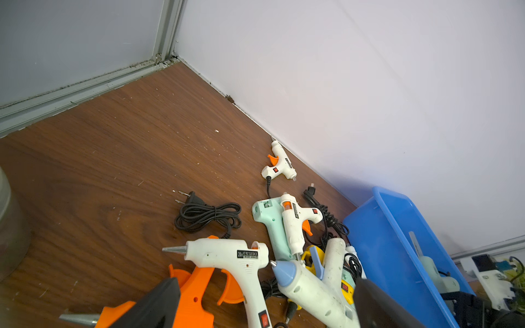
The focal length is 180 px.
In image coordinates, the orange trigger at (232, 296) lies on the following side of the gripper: left.
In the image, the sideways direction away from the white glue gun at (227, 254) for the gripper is right.
